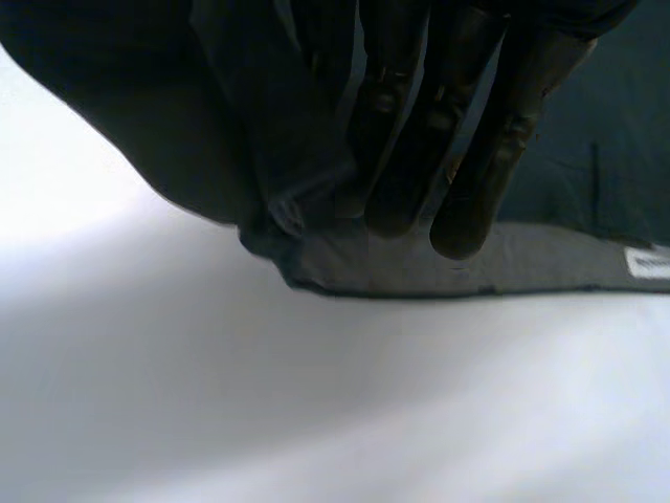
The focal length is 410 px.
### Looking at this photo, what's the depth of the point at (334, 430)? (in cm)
About 28.2 cm from the camera.

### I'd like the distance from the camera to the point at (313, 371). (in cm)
The point at (313, 371) sits about 28.5 cm away.

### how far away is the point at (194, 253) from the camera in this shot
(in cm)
28.6 cm or so.

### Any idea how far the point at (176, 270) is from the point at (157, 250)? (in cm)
Just about 1.9 cm.

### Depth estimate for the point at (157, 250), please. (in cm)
It's about 28.3 cm away.

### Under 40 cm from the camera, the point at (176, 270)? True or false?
True

